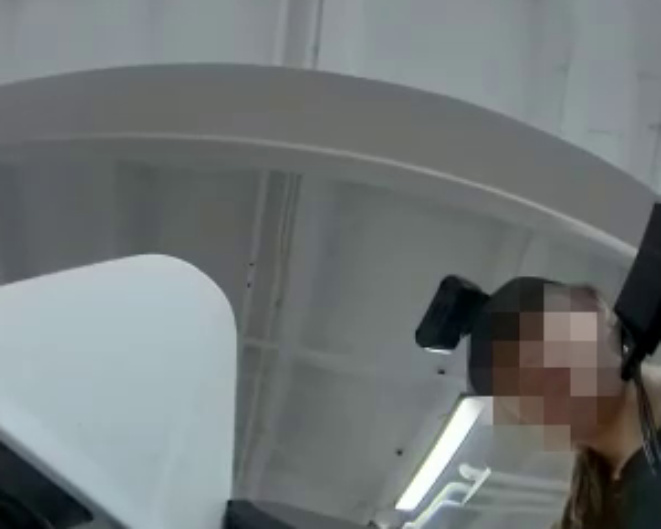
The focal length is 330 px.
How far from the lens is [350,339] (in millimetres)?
2561

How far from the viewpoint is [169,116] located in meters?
0.93

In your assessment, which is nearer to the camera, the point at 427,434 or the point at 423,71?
the point at 423,71

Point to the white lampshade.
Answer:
(76, 386)

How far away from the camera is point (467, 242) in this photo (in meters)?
2.45

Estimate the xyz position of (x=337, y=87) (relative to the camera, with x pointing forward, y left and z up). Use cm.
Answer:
(96.7, -4.1, 49.9)

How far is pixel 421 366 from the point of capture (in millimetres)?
2630

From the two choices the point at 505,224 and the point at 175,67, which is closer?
the point at 175,67

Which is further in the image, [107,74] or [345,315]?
[345,315]

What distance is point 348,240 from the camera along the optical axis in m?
2.38

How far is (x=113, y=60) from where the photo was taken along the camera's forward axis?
80.08 inches

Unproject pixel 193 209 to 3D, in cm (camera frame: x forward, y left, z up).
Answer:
(232.9, 96.1, 43.5)

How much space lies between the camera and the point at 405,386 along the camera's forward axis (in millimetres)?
2669

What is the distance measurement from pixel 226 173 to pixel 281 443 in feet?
7.74

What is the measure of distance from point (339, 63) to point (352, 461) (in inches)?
123.08

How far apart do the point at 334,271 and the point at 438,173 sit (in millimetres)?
1420

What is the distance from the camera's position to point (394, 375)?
2.65 meters

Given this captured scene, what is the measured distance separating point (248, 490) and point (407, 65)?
3811 millimetres
